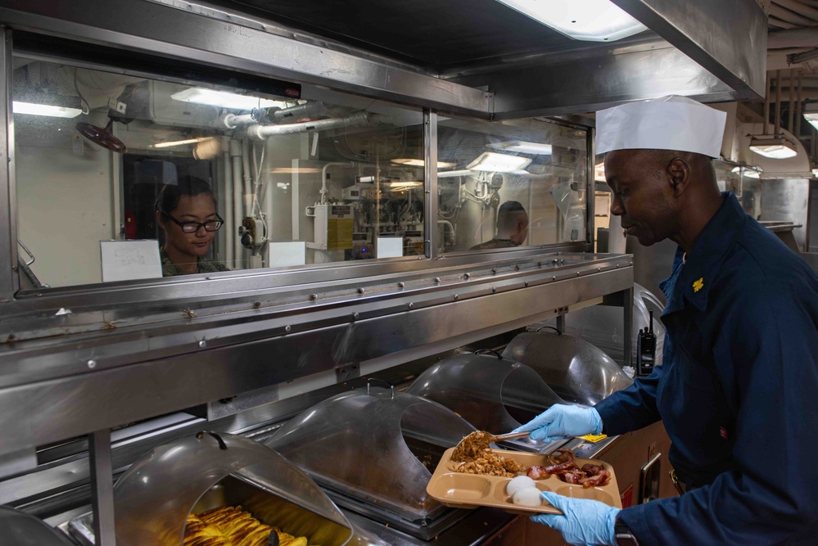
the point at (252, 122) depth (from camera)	202 centimeters
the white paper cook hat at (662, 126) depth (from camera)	157 centimeters
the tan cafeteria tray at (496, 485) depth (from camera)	163 centimeters
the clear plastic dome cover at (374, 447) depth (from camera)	175 centimeters
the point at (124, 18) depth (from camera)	158 centimeters
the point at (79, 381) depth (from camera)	116 centimeters
